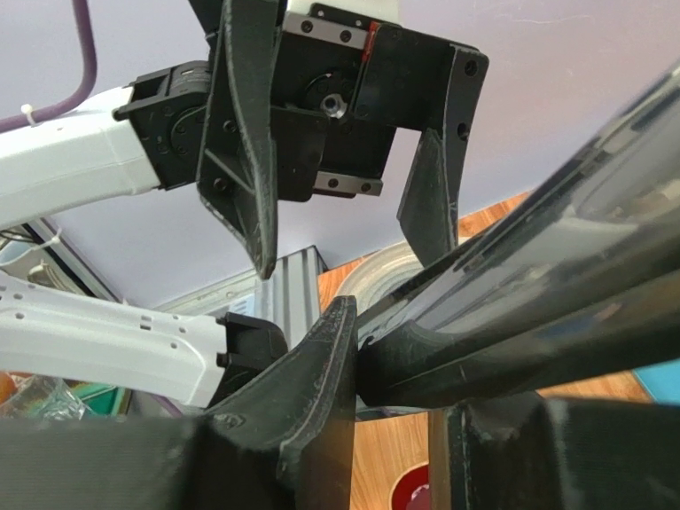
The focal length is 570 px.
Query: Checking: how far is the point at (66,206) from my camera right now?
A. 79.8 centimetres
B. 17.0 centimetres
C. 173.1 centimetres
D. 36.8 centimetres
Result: D
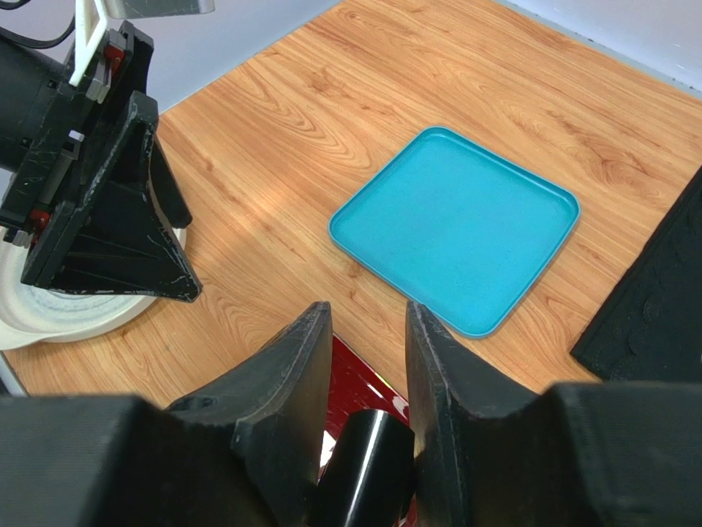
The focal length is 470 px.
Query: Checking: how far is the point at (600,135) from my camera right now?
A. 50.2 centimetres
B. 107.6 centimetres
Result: A
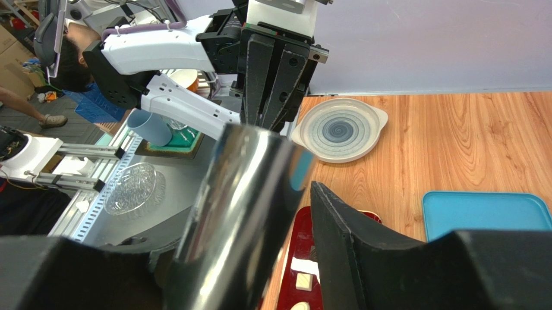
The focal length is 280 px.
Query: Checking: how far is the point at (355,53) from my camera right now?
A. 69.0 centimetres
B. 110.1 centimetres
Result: A
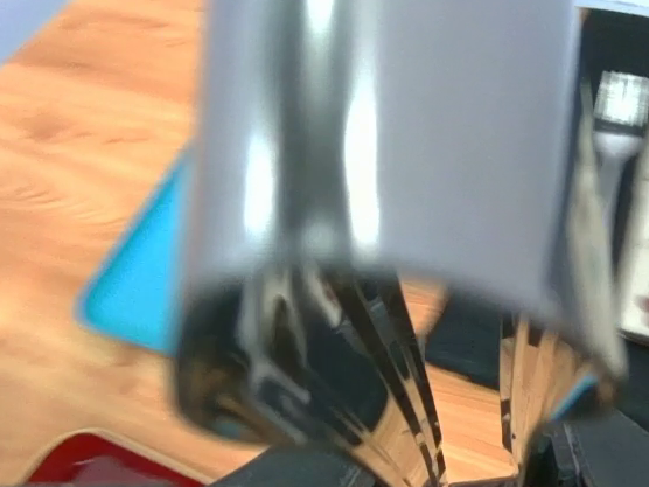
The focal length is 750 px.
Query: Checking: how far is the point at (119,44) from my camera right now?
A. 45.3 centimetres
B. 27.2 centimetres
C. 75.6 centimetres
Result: C
